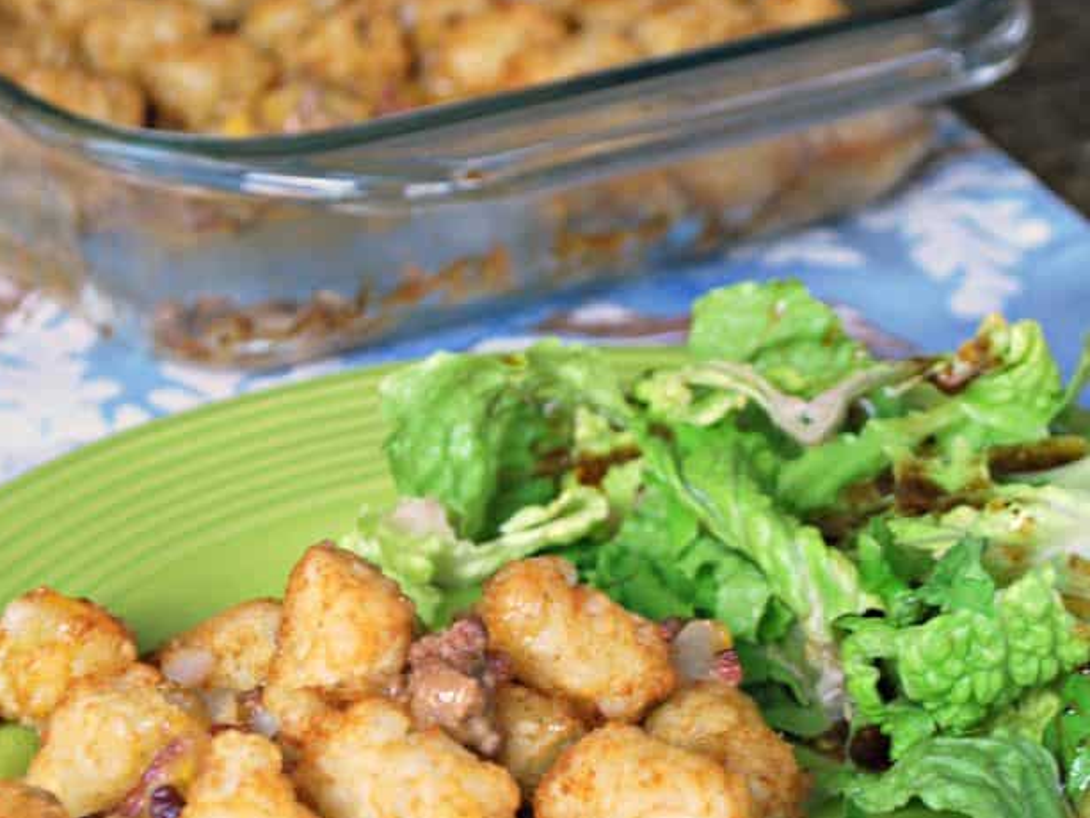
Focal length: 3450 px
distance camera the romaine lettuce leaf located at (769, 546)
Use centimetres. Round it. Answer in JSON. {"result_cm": 50}
